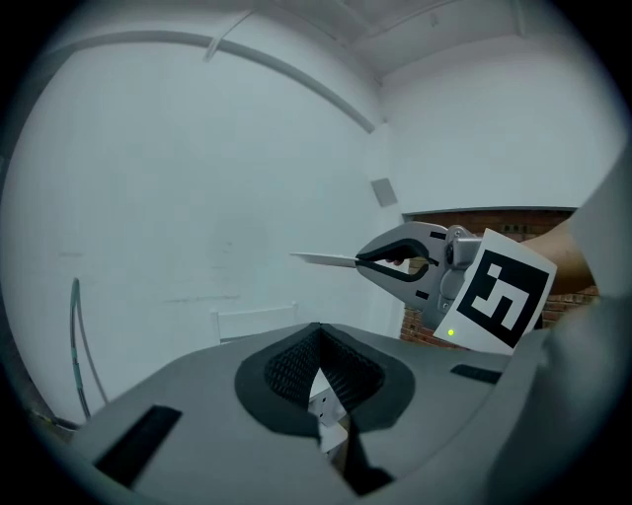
### camera to pixel (313, 165) distance pls
Report lengths in cm. Round it. Leave out the unit.
69

### camera to pixel (231, 177) distance pls
Report lengths in cm. Round it. Leave out the unit.
47

### camera to pixel (280, 177) distance pls
Report lengths in cm. Round it. Leave out the unit.
59

